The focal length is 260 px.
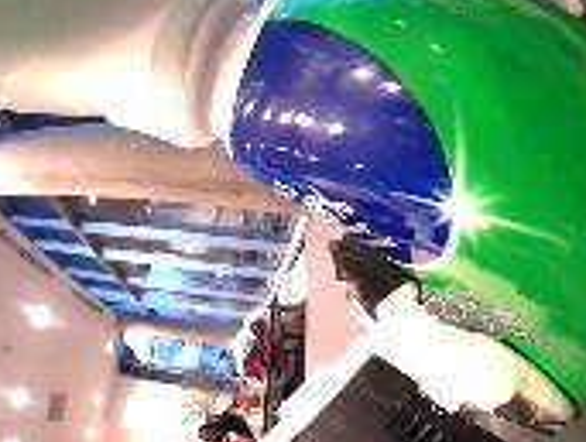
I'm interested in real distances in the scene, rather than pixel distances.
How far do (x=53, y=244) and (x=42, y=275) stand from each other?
58.1 centimetres

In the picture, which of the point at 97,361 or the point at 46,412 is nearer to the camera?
the point at 46,412

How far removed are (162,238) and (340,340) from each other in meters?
3.291

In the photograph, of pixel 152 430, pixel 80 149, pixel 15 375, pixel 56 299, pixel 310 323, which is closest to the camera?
pixel 310 323

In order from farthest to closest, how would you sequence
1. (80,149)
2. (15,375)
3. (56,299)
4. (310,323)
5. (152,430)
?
1. (152,430)
2. (56,299)
3. (15,375)
4. (80,149)
5. (310,323)

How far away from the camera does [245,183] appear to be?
1651 millimetres

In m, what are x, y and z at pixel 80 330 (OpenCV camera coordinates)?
(-4.110, 2.094, 3.711)

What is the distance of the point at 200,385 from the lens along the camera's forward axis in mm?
4952

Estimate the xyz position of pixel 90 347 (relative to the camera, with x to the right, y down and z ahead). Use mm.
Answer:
(-4126, 2590, 3929)

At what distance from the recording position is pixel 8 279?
216.6 centimetres

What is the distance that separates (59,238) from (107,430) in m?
4.572

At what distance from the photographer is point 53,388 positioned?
8.552 ft

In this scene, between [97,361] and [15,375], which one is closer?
[15,375]

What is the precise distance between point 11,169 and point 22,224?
2189 mm

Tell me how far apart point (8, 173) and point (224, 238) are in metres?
2.586

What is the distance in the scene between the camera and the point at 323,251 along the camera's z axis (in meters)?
0.787

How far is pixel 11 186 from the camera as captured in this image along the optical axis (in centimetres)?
134.5

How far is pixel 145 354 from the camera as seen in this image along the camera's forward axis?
16.269 feet

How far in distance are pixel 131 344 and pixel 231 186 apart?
5691 mm

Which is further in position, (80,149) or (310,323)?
(80,149)

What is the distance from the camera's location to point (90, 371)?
378.9cm

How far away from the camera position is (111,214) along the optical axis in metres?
2.928

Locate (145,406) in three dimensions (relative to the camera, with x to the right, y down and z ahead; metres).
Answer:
(-3.150, 4.142, 4.279)
